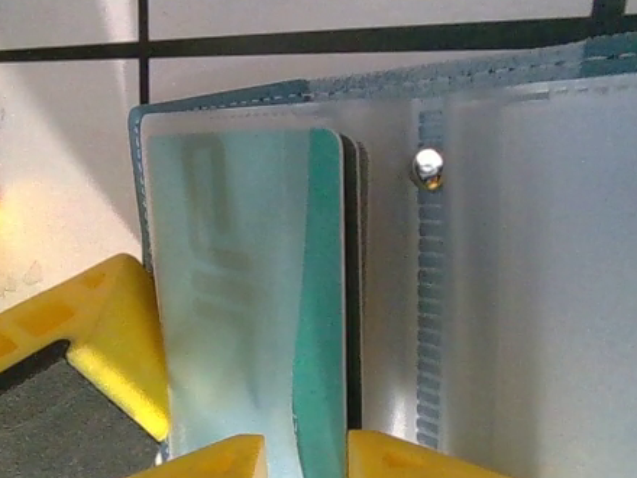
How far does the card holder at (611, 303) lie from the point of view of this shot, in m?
0.075m

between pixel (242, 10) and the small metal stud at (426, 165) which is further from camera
Pixel (242, 10)

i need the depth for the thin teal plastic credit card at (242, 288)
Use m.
0.109m

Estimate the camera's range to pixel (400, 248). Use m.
0.094m

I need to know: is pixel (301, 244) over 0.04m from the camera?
Yes

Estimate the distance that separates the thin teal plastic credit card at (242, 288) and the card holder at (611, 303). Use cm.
6.2cm

